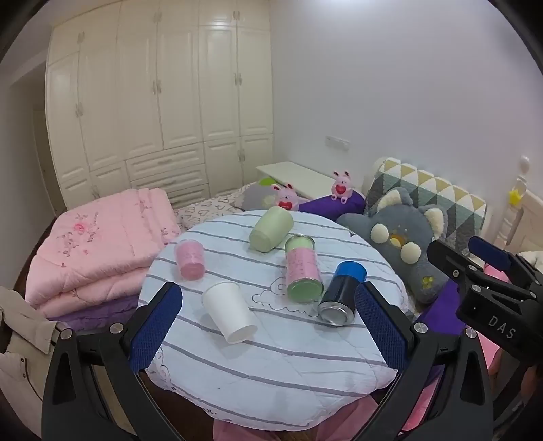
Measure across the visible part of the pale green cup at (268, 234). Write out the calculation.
Real size ≈ 12.3 cm
Endpoints: (258, 251), (284, 208)
Size in the image = √((284 − 258)² + (251 − 208)²) = 50 px
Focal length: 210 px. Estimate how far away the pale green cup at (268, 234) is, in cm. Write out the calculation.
Depth = focal length × real size ÷ size in the image = 210 × 12.3 ÷ 50 = 51.7 cm
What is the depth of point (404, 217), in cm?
77.7
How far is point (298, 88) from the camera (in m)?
1.589
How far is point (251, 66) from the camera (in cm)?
168.2
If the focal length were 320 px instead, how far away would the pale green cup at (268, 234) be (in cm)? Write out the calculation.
Depth = focal length × real size ÷ size in the image = 320 × 12.3 ÷ 50 = 78.7 cm
